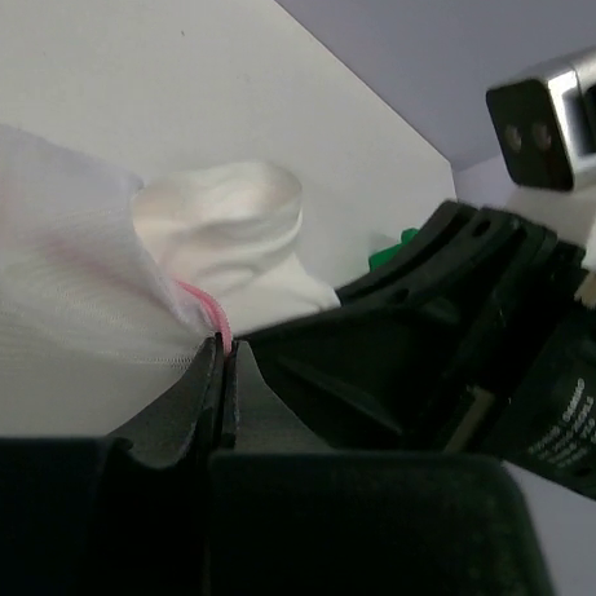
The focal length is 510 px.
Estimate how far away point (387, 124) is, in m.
0.730
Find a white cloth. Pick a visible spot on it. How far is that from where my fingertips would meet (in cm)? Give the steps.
Where the fingertips would meet: at (230, 349), depth ≈ 14.9 cm
White cloth: at (219, 228), depth ≈ 17.0 cm
Ahead = object depth − fingertip depth = 17.0 − 14.9 = 2.1 cm
Right of the fingertips ≈ -0.5 cm
Down from the fingertips ≈ -3.8 cm
Straight-line distance = √(ahead² + right² + down²) = √(2.1² + (-0.5)² + (-3.8)²) = 4.4 cm
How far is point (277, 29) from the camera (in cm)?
57.0
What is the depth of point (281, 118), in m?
0.530
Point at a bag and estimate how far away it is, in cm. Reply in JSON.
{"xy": [9, 308], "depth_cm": 26.5}
